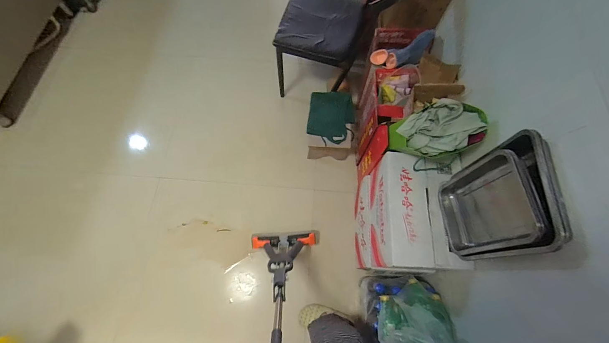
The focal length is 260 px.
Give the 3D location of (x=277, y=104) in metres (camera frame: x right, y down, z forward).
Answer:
(-0.149, -0.378, 1.490)

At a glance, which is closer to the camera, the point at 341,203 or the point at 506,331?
the point at 506,331

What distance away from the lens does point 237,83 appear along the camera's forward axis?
64.16 inches

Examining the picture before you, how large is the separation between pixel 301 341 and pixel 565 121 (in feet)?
3.623

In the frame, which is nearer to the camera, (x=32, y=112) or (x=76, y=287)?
(x=76, y=287)

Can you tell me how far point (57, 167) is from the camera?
1.331 m

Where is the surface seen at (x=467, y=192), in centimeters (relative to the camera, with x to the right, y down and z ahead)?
(50.3, 6.5, 81.6)

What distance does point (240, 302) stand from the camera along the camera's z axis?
3.839 feet

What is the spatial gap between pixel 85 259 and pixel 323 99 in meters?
1.364

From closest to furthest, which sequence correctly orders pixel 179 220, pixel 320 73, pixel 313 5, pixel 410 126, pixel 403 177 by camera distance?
pixel 410 126
pixel 403 177
pixel 313 5
pixel 179 220
pixel 320 73

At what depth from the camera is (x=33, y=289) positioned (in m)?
1.222

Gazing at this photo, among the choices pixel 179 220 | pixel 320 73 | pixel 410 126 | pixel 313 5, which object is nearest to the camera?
pixel 410 126

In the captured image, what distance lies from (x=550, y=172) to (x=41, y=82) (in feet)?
7.079

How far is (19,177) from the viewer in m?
1.315

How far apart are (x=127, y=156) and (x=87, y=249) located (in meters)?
0.479

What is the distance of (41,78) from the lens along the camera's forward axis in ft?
4.666

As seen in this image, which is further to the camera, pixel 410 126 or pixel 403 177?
pixel 403 177

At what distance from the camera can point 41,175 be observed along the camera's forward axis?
4.344ft

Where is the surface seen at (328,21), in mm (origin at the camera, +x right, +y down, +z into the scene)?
(101, -641, 1129)

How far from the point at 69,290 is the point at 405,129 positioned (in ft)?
5.241

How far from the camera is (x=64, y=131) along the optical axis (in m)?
1.357

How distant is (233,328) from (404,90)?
48.54 inches

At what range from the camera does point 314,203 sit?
125.3 centimetres
